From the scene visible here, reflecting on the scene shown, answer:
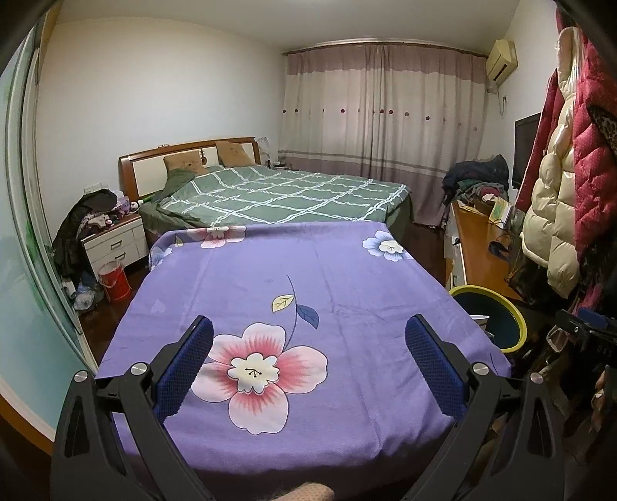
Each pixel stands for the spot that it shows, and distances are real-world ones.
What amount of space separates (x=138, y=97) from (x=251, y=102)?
1.621 meters

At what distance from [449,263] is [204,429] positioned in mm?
1776

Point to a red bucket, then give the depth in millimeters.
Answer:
[114,285], 1320 millimeters

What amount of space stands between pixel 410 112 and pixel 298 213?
7.739ft

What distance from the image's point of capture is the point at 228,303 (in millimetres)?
386

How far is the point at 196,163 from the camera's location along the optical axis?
7.092 ft

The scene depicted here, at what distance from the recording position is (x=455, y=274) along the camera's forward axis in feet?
3.377

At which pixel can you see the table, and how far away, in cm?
(301, 292), 41.9 cm

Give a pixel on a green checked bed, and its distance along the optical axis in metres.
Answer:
(285,196), 1.703 metres

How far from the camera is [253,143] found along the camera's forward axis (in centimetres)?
295.9

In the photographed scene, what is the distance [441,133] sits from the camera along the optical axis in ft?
7.645

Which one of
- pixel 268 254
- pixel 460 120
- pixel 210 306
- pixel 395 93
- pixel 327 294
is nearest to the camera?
pixel 210 306

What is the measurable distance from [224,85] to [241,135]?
2.419 feet

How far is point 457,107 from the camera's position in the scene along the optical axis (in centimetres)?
209.5

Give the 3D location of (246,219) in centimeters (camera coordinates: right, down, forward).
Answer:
(-32.2, -18.7, 125.0)

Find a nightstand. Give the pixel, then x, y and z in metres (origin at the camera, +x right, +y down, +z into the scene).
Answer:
[114, 240], at (-1.513, -0.105, 1.424)

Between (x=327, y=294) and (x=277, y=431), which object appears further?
(x=327, y=294)

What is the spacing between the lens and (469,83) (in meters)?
1.844

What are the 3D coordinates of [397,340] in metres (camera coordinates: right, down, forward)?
(0.135, 0.126, 0.314)

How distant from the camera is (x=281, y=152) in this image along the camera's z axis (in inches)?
138.47

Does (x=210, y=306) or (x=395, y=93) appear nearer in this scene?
(x=210, y=306)
